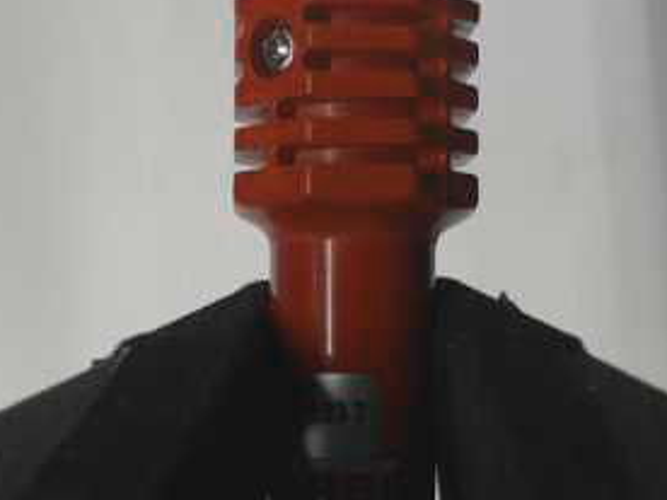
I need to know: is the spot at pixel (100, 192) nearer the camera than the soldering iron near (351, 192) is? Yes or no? no
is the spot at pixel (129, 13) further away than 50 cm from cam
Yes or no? no
